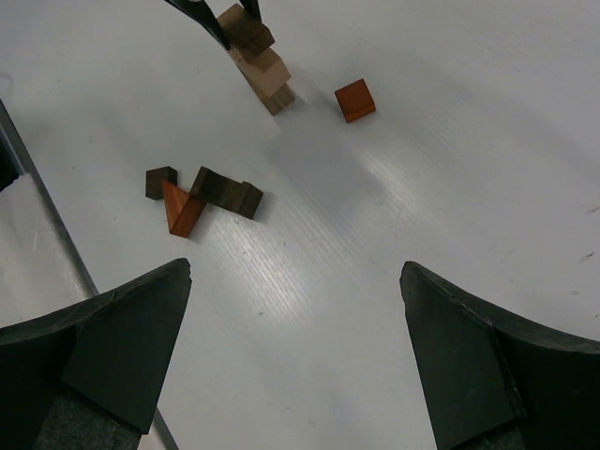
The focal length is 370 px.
What depth does the camera see the surface at x=255, y=165 at?
Answer:
37 centimeters.
What depth does the camera see the surface at x=535, y=207 at?
Answer:
29 centimeters.
What depth does the camera see the surface at x=235, y=278 at?
Answer:
35 centimeters.
